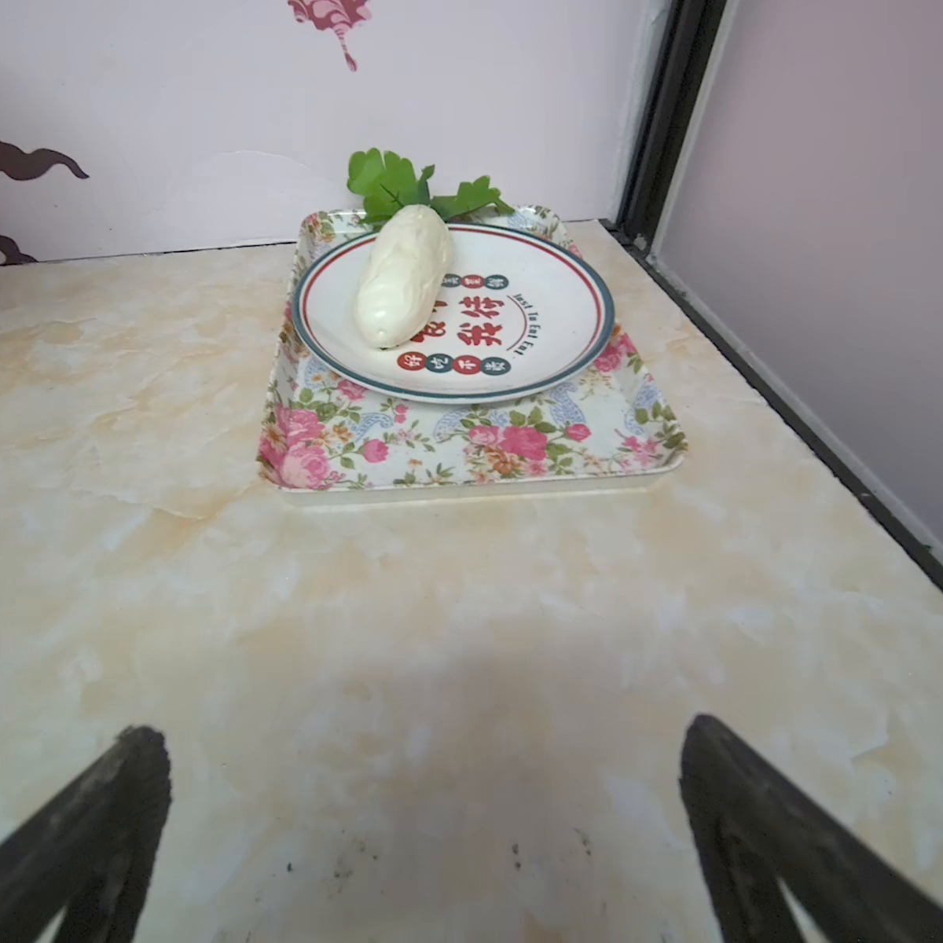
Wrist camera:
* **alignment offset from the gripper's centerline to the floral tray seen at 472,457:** 0.9 inches to the right, then 1.5 inches down
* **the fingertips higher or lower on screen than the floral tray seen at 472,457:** lower
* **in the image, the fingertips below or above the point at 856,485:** below
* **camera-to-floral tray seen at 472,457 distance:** 11.0 inches
